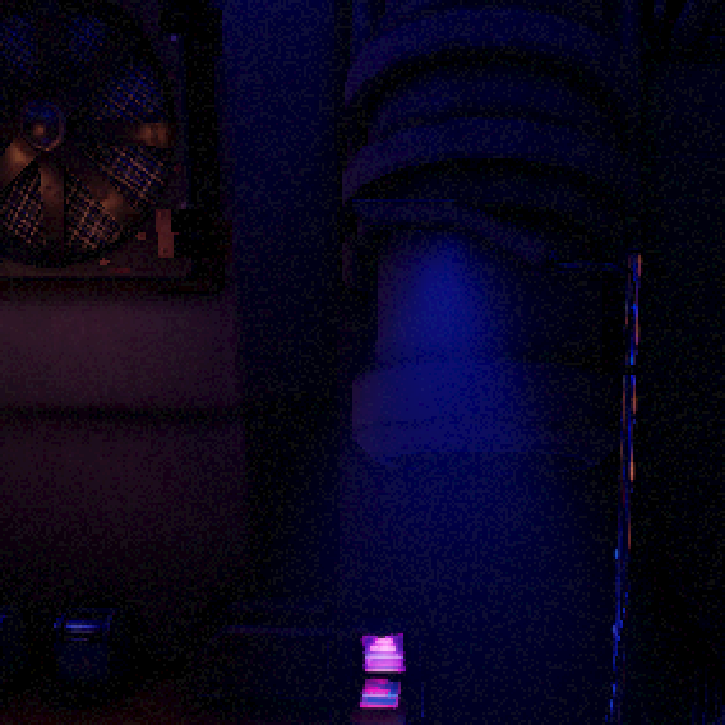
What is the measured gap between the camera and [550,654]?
30.8 feet

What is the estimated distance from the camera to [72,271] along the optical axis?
12.2 metres

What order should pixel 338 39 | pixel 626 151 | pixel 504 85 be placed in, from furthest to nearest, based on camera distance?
pixel 338 39, pixel 626 151, pixel 504 85

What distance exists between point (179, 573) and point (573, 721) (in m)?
6.69

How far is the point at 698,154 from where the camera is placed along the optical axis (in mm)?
9423

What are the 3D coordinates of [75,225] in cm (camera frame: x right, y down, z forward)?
(-393, -179, 1269)

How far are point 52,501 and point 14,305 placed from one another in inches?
119

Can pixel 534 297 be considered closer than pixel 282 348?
Yes

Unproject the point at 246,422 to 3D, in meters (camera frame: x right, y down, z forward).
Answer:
(-1.69, 1.01, 12.89)

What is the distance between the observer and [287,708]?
11291mm

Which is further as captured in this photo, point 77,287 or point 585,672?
point 77,287

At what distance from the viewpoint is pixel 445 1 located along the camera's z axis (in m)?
7.59

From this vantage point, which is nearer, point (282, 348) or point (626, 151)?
point (626, 151)

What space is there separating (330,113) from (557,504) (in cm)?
755

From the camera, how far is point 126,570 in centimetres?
1326

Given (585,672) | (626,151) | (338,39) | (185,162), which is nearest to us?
(626,151)

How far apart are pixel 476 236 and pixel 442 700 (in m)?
6.50

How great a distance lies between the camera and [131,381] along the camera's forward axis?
1312 centimetres

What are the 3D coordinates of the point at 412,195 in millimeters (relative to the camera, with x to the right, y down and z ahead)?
(483, -1383, 7347)

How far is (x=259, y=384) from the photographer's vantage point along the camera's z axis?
42.7 feet

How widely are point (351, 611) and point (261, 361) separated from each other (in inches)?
180

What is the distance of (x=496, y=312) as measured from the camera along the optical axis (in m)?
7.03

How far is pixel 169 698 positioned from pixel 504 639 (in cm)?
541
